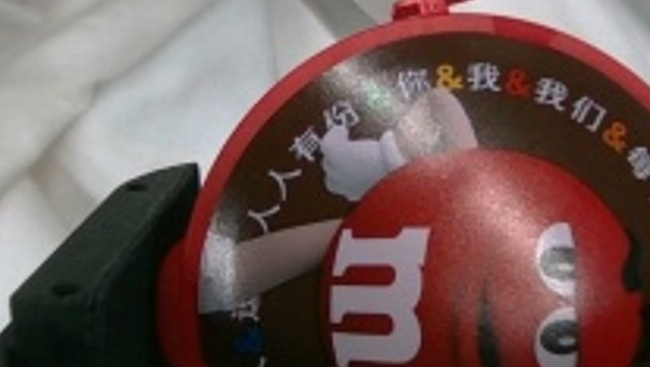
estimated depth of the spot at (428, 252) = 7.4 cm
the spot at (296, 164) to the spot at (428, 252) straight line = 1.7 cm
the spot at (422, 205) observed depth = 7.4 cm
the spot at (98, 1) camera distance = 14.0 cm
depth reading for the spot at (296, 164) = 7.5 cm
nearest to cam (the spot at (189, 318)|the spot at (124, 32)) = the spot at (189, 318)
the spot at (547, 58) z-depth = 7.4 cm
